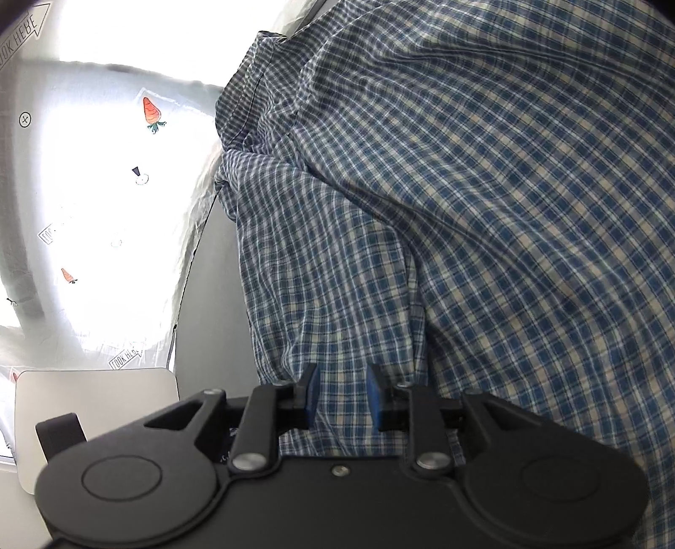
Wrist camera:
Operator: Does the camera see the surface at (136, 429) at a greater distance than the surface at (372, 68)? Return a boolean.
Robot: False
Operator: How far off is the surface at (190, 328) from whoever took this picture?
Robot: 65.3 cm.
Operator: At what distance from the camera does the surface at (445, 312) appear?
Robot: 16.5 cm.
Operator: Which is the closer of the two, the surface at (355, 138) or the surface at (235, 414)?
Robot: The surface at (235, 414).
